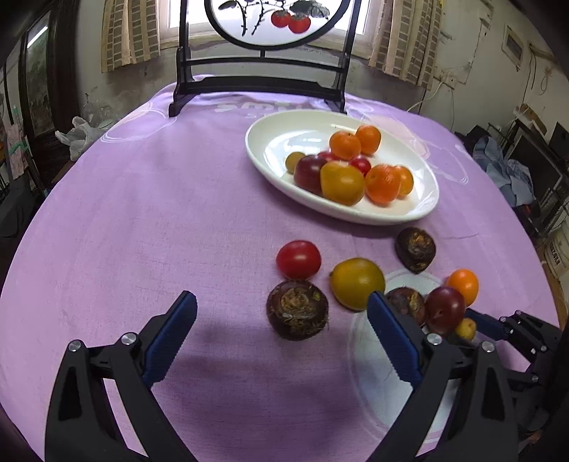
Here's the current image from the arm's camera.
> Judging from the image, how far is the surface at (386, 87) from the surface at (338, 387)? Use a full sentence.
The surface at (338, 387) lies at a distance from the surface at (386, 87) of about 124.0 cm.
> Which has the larger depth value, the surface at (233, 207) or the surface at (177, 401)? Use a full sentence.
Checking the surface at (233, 207) against the surface at (177, 401), the farther from the camera turns out to be the surface at (233, 207).
> how far away is the surface at (338, 387) from the camera in this shot
Use a full sentence.
The camera sees the surface at (338, 387) at a depth of 11.8 cm.
> What is the Euclidean distance between the surface at (381, 209) and the surface at (277, 418)? Use a full sentence.
From the surface at (381, 209) to the surface at (277, 418) it is 21.6 cm.
> what depth is the surface at (371, 178) at
Use a full sentence.
Measured from the camera, the surface at (371, 178) is 21.1 cm away.
> Length of the straight line joining the surface at (371, 178) and the surface at (233, 207)? Use a full sentence.
distance from the surface at (371, 178) to the surface at (233, 207) is roughly 14.4 cm
> how far away is the surface at (381, 209) from the camera in this shot
Use a full sentence.
The z-distance from the camera to the surface at (381, 209) is 22.0 cm.
